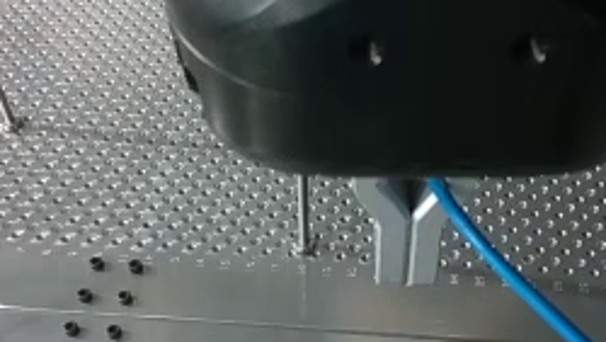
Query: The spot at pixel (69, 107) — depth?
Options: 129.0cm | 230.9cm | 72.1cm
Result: 72.1cm
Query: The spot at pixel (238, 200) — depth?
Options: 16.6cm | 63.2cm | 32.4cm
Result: 63.2cm
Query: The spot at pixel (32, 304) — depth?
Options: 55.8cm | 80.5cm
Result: 55.8cm
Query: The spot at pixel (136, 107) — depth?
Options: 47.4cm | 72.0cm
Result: 72.0cm
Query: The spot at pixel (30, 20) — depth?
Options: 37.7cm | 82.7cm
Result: 82.7cm
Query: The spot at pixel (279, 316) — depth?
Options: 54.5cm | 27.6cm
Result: 54.5cm
